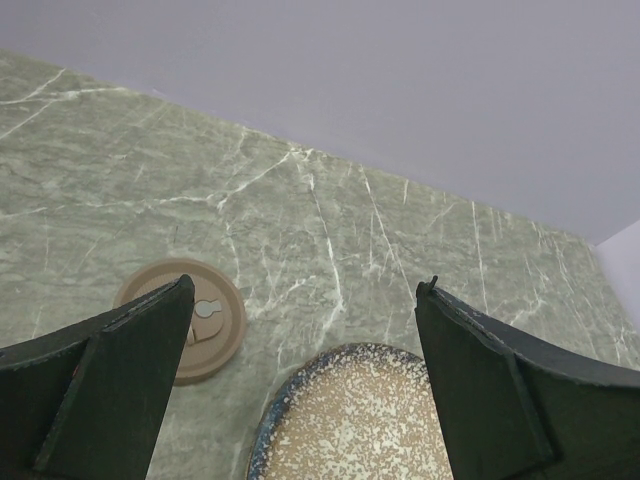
Prompt: How far away is the speckled plate @ (354,415) from the hand's fingertips? (in mm)
Response: roughly 274 millimeters

Prompt: How far must the end effector move forward until its tips are level with the beige round lid @ (218,320)? (in mm)
Response: Roughly 91 millimeters ahead of the tips.

Prompt: Is the beige round lid @ (218,320) on the left or right of the gripper as seen in the photo?
Response: Confirmed: left.

